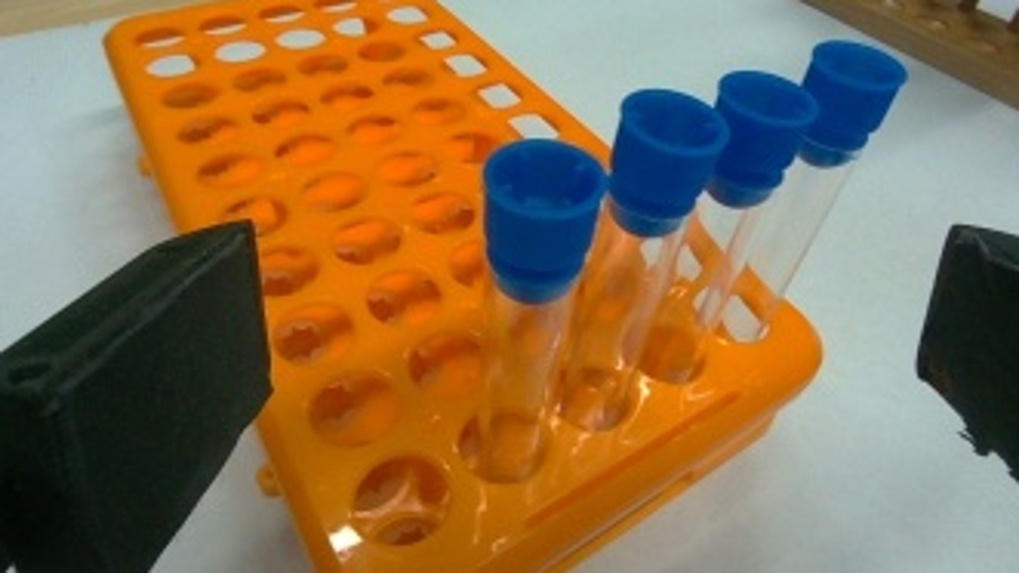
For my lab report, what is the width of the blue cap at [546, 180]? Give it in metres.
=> 0.014 metres
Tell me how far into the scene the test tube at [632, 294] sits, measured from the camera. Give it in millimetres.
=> 117 millimetres
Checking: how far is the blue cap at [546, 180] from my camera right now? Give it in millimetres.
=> 91 millimetres
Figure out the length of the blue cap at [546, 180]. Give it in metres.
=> 0.022 metres
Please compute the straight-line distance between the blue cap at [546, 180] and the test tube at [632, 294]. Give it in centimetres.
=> 3.5 centimetres
